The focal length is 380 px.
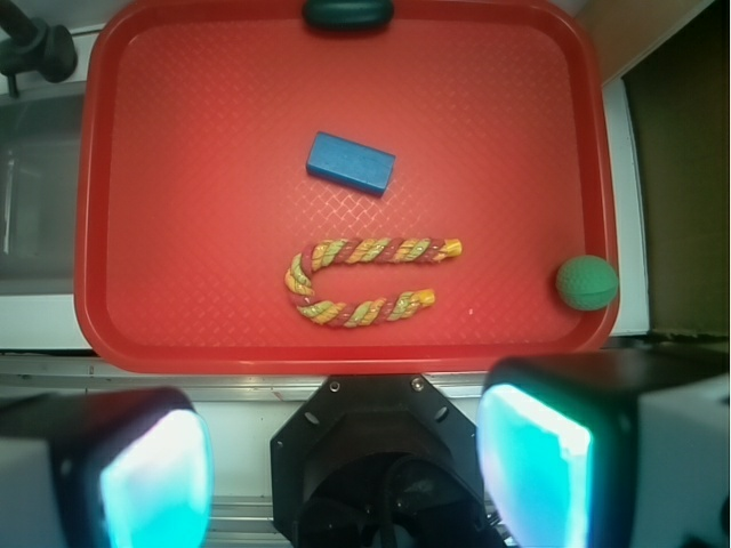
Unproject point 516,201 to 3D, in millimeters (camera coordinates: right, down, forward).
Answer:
(135, -62, 297)

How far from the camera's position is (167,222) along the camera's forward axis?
0.287 metres

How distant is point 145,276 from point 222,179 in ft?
0.312

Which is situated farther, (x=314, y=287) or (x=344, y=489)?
(x=314, y=287)

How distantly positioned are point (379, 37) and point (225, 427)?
0.334 metres

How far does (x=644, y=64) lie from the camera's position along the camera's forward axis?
0.933 ft

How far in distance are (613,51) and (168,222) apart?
0.383 metres

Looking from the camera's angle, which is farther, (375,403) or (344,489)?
(375,403)

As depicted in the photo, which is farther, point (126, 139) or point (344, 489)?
point (126, 139)

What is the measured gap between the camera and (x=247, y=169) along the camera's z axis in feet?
0.955

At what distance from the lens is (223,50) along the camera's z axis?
0.970 feet

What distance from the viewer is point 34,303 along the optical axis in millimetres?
286

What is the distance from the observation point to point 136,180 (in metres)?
0.288

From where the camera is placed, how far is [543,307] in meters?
0.291

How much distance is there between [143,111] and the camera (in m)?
0.291

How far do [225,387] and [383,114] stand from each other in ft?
0.803

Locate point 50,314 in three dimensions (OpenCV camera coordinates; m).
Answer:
(-0.237, 0.028, 0.285)

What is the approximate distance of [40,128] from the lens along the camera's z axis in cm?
29.6

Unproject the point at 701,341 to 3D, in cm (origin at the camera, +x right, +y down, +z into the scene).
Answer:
(26.5, 4.7, 25.6)

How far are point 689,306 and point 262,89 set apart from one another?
1.221ft
